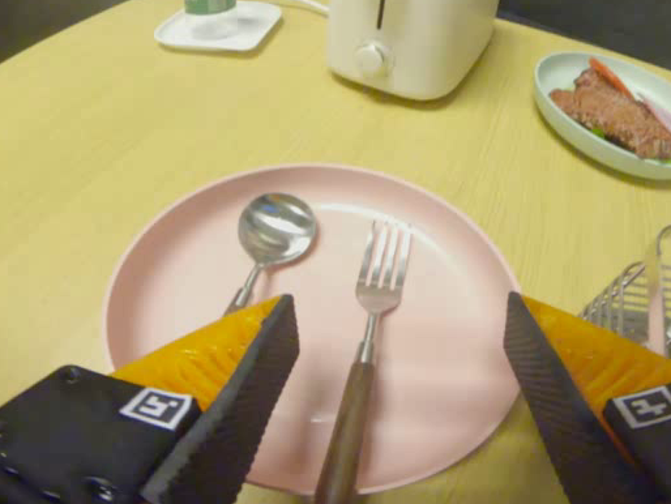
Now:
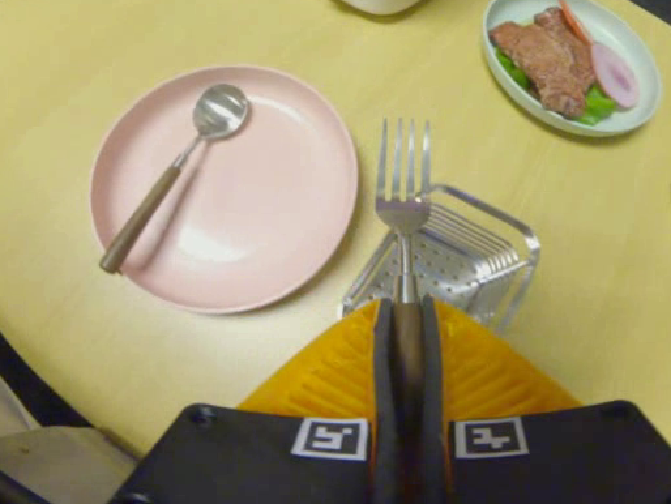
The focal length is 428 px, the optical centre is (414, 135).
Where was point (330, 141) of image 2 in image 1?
[448, 239]
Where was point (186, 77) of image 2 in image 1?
[222, 185]
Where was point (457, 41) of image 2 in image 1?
[513, 118]
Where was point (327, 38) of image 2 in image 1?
[372, 133]
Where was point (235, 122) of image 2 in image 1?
[301, 240]
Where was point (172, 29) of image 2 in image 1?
[176, 133]
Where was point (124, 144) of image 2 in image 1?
[150, 280]
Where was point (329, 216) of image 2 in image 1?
[490, 328]
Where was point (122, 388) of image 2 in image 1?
out of view
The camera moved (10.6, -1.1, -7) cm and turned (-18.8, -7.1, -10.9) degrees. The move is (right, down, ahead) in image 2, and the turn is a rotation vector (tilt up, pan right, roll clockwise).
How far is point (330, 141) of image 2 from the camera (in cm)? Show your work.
Same point in image 1: (448, 239)
Lens distortion: too large to triangulate
Depth ≈ 31.4 cm
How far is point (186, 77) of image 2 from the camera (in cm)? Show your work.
Same point in image 1: (222, 185)
Lens distortion: too large to triangulate
Depth ≈ 30.9 cm
